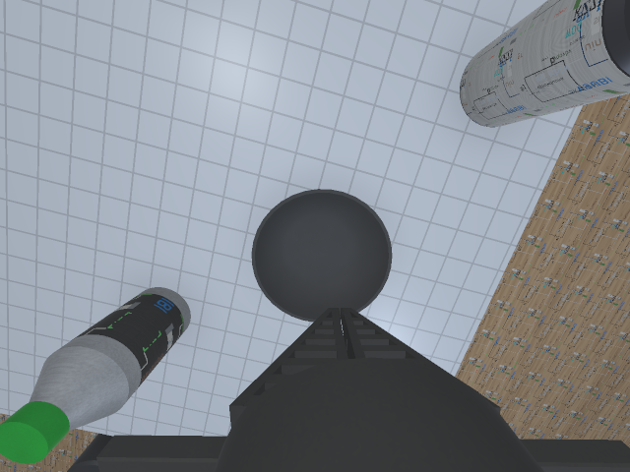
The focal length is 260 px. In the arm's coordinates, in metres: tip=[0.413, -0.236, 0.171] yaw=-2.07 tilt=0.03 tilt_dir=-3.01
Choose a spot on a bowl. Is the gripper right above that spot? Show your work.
Bowl: at (321, 254)
Spot straight below the gripper: (327, 245)
Gap right in the image ≈ -0.006 m
Gap up in the image ≈ -0.009 m
Image right, in the arm's axes = (cos(yaw), sin(yaw)) = (cos(-2.07), sin(-2.07)) = (-0.479, -0.878)
Image up, in the arm's axes = (-sin(yaw), cos(yaw)) = (0.878, -0.479)
Move = gap right × image right + gap up × image up = -0.006 × (-0.479, -0.878) + (-0.009) × (0.878, -0.479) = (-0.005, 0.010) m
Target = tip + move = (0.413, -0.236) + (-0.005, 0.010) = (0.408, -0.226) m
Distance to move = √((-0.005)² + 0.010²) = 0.011 m
Lined up (within 0.02 m)? 0.011 < 0.02, so yes
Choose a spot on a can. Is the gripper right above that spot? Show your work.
Can: at (550, 63)
Spot straight below the gripper: (327, 245)
Gap right in the image ≈ 0.117 m
Gap up in the image ≈ 0.125 m
Image right, in the arm's axes = (cos(yaw), sin(yaw)) = (cos(-2.07), sin(-2.07)) = (-0.479, -0.878)
Image up, in the arm's axes = (-sin(yaw), cos(yaw)) = (0.878, -0.479)
Move = gap right × image right + gap up × image up = 0.117 × (-0.479, -0.878) + 0.125 × (0.878, -0.479) = (0.054, -0.163) m
Target = tip + move = (0.413, -0.236) + (0.054, -0.163) = (0.467, -0.399) m
Distance to move = √(0.054² + (-0.163)²) = 0.172 m
Lined up (within 0.02 m)? 0.172 ≥ 0.02, so no
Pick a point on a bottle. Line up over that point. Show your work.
Bottle: at (95, 373)
Spot straight below the gripper: (327, 245)
Gap right in the image ≈ -0.159 m
Gap up in the image ≈ -0.058 m
Image right, in the arm's axes = (cos(yaw), sin(yaw)) = (cos(-2.07), sin(-2.07)) = (-0.479, -0.878)
Image up, in the arm's axes = (-sin(yaw), cos(yaw)) = (0.878, -0.479)
Move = gap right × image right + gap up × image up = -0.159 × (-0.479, -0.878) + (-0.058) × (0.878, -0.479) = (0.025, 0.167) m
Target = tip + move = (0.413, -0.236) + (0.025, 0.167) = (0.438, -0.069) m
Distance to move = √(0.025² + 0.167²) = 0.169 m
Already lined up (within 0.02 m)? 0.169 ≥ 0.02, so no
